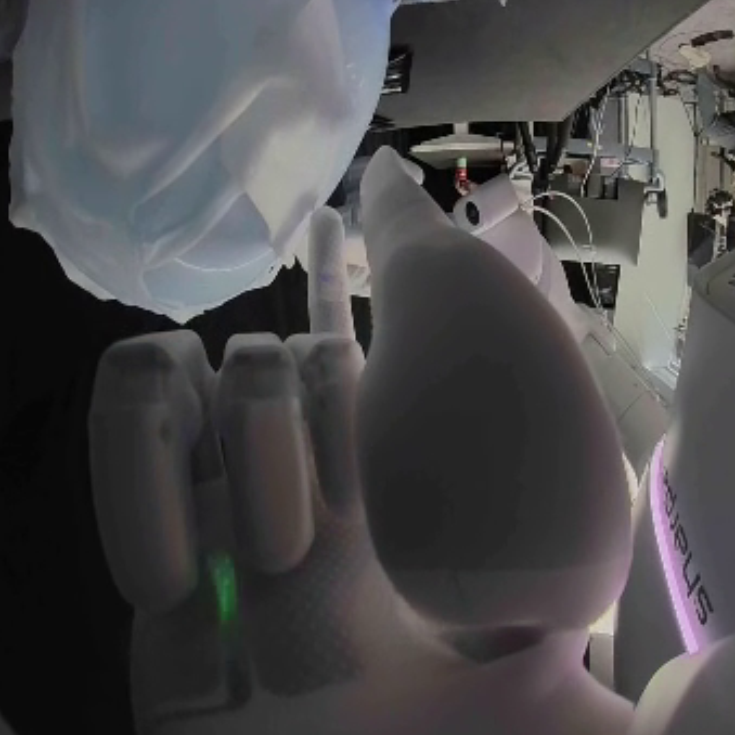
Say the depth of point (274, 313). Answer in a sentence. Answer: It's roughly 112.2 centimeters from the lens.
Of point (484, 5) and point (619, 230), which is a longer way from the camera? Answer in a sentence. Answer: I think point (619, 230).
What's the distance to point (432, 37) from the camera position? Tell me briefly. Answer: Roughly 20.4 centimeters from the viewpoint.
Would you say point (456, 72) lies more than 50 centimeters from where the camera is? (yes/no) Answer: no
